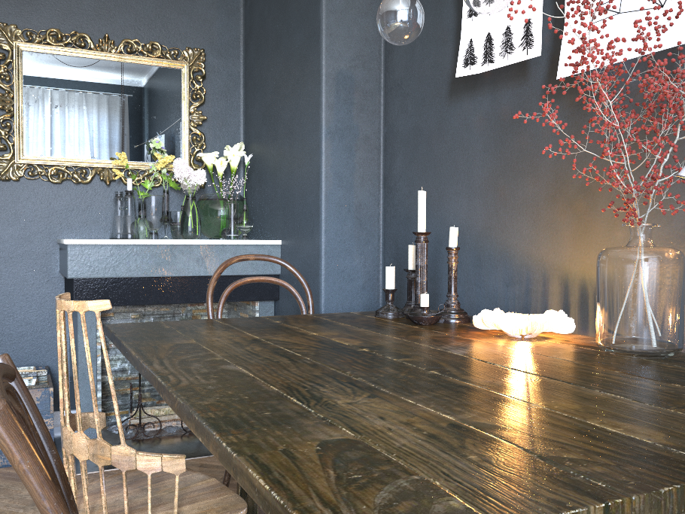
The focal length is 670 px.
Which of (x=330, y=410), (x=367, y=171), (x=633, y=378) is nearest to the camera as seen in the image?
(x=330, y=410)

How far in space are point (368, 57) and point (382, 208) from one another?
668 millimetres

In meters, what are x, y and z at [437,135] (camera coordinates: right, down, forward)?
(0.37, -0.47, 2.61)

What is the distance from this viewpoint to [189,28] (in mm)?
3700

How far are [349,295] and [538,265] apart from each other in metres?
1.03

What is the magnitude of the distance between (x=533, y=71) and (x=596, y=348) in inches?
38.8

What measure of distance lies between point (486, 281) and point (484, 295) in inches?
2.1

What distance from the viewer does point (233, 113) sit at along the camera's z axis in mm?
3821

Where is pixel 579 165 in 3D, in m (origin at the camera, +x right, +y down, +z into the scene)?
(0.69, -0.27, 1.95)

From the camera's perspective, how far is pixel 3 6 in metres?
3.30

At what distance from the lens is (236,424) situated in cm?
90

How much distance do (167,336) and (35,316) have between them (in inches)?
79.4

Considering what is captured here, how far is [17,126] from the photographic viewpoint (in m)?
3.31

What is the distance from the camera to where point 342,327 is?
189 centimetres

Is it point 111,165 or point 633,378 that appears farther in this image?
point 111,165

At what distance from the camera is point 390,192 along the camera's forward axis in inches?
116

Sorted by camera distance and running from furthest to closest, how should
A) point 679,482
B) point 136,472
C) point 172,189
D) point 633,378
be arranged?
point 172,189
point 136,472
point 633,378
point 679,482

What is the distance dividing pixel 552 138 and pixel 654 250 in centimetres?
74

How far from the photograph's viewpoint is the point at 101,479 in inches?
53.4

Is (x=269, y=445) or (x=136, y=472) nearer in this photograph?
(x=269, y=445)

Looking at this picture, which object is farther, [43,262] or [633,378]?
[43,262]

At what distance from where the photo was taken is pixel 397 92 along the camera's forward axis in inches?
113

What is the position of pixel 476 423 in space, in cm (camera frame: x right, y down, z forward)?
(18, 23, 91)
